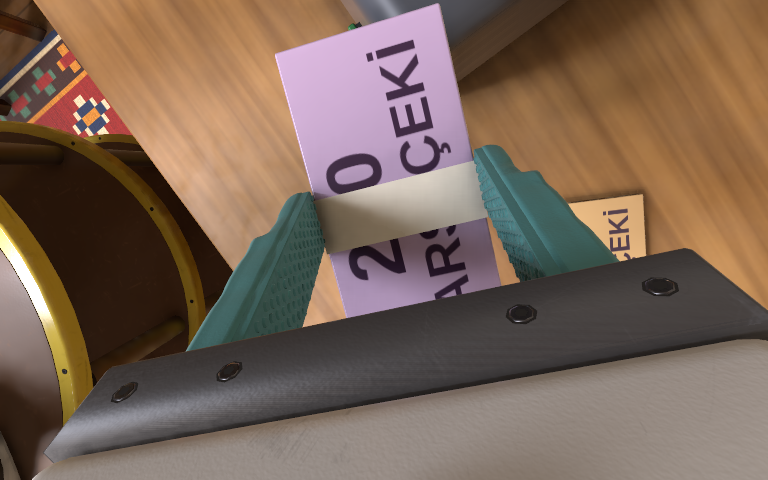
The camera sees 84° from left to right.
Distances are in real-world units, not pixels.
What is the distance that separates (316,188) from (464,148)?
0.065m

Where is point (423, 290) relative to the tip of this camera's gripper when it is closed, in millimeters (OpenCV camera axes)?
(12, 41, 1)

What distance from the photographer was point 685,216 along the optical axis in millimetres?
364

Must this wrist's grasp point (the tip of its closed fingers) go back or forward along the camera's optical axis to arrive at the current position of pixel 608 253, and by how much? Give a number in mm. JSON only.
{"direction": "back", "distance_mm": 93}

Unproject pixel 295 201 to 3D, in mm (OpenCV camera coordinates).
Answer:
(-36, -16, 175)

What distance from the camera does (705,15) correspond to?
1.109 feet

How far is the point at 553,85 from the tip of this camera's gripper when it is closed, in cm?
24.7

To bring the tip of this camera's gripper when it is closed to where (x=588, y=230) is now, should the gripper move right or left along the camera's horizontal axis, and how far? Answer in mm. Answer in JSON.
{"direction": "right", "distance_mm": 43}

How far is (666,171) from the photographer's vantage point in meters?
0.360

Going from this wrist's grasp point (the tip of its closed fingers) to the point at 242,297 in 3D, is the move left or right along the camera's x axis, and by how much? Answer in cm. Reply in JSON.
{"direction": "left", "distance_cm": 4.4}

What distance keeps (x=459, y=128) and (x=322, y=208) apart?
66 millimetres

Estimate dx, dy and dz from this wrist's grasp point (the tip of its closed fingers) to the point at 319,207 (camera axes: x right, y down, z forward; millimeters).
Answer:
(-33, 5, 0)

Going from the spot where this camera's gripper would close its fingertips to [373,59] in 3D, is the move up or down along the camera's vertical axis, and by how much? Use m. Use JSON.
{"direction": "up", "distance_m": 0.054}

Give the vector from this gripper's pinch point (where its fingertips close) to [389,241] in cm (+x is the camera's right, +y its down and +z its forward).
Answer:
(-0.3, 2.0, -0.1)

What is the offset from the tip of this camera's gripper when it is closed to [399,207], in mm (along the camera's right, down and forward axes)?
(1, 5, -4)

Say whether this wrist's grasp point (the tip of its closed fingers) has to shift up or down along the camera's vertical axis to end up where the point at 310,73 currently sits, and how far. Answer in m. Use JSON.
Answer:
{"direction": "up", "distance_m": 0.050}

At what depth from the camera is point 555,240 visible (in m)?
0.100

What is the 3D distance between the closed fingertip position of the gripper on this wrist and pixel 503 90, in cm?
23.0

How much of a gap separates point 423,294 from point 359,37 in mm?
110

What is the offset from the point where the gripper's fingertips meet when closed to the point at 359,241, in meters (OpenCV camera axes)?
(-0.016, 0.020, 0.001)
